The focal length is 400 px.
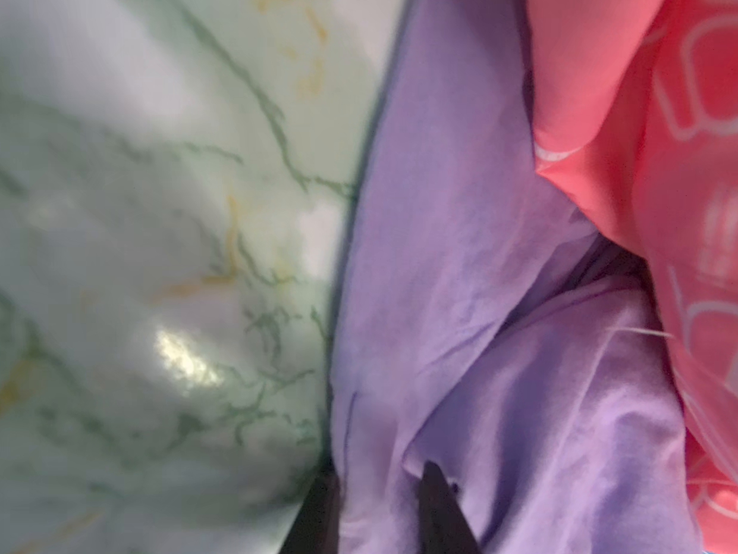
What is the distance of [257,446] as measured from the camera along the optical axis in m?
0.080

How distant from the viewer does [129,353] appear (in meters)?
0.055

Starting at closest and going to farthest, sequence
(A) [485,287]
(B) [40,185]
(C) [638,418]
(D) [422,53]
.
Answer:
1. (B) [40,185]
2. (D) [422,53]
3. (A) [485,287]
4. (C) [638,418]

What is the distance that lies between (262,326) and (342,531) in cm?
5.9

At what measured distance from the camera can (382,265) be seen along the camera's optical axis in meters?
0.079

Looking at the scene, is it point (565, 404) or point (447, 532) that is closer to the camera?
point (447, 532)

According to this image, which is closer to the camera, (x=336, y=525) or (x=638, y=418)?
(x=336, y=525)

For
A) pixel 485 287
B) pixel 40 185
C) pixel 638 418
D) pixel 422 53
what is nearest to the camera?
pixel 40 185

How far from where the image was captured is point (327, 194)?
0.068 meters

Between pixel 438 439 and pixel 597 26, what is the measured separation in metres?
0.089

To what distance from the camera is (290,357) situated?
3.05 inches

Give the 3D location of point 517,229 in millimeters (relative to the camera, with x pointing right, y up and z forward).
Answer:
(39, 12, 103)

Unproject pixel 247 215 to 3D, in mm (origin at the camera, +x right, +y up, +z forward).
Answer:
(-18, 9, 59)

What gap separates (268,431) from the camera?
0.265ft

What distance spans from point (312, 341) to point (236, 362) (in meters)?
0.016

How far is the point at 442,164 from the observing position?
0.078 m

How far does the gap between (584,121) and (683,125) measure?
0.016 metres

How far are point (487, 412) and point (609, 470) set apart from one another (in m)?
0.062

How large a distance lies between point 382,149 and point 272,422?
54 mm

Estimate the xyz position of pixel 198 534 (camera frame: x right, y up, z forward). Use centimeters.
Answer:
(-3.2, -4.5, 7.8)

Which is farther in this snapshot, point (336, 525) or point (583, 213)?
point (583, 213)

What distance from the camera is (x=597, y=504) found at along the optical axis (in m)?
0.134

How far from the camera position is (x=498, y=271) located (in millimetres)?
103
